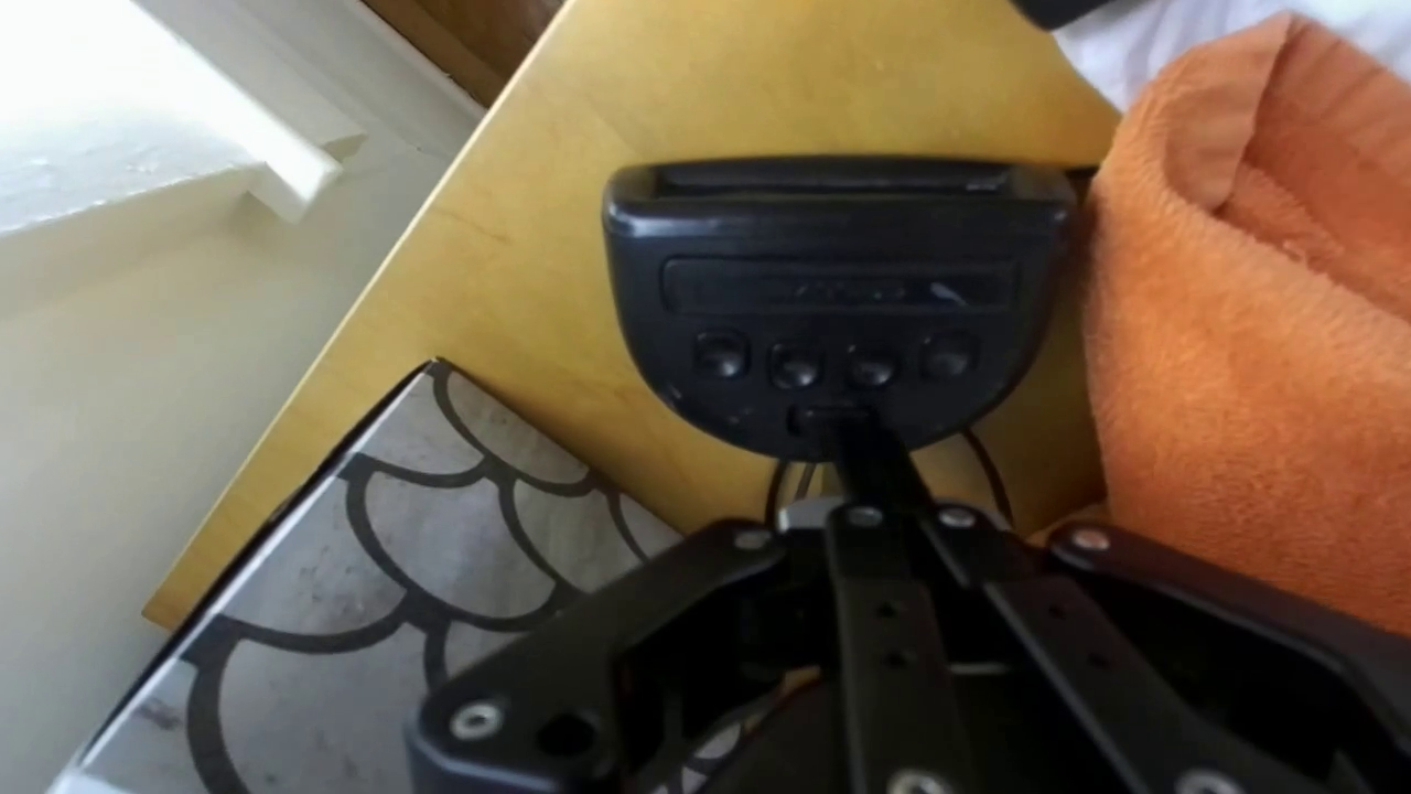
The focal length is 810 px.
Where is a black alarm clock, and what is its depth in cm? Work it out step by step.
Position in the image: (837, 238)
Edges: (618, 312), (1049, 304)
Span in the image = sqrt((1049 - 618)^2 + (312 - 304)^2) = 431 px
Actual span: about 8.5 cm
Distance = focal length * actual span / span in the image = 810 * 8.5 / 431 = 16.0 cm
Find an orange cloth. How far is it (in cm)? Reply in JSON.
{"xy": [1246, 363], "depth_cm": 15.3}
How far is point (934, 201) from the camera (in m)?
0.15
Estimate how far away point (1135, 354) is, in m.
0.17
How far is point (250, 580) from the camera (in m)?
0.13
